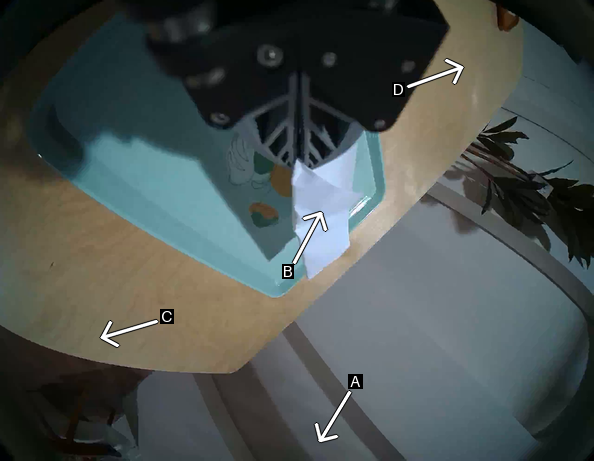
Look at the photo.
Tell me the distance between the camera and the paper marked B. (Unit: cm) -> It's roughly 16.3 cm from the lens.
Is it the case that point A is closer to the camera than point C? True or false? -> false
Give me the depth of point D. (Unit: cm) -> I'd estimate 30.8 cm.
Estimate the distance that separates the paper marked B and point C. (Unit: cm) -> Estimated: 27.1 cm.
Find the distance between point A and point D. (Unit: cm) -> I'd say 172.0 cm.
